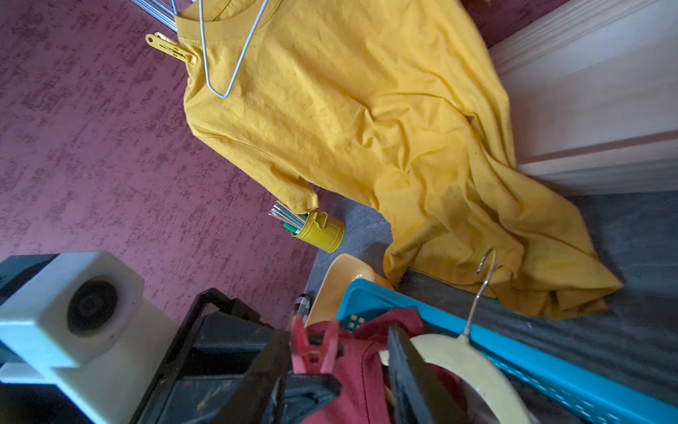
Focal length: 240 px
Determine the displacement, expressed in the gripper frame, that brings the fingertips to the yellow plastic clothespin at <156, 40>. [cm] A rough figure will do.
The fingertips will meet the yellow plastic clothespin at <156, 40> after a gripper-frame move of 23 cm left, 13 cm up and 29 cm forward.
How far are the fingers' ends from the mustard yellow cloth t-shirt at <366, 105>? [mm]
My estimate: 359 mm.
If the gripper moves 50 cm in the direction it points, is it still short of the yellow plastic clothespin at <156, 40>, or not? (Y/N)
N.
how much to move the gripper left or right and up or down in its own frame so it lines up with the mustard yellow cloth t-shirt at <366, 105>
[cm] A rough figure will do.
Move the gripper 5 cm right and 5 cm up.
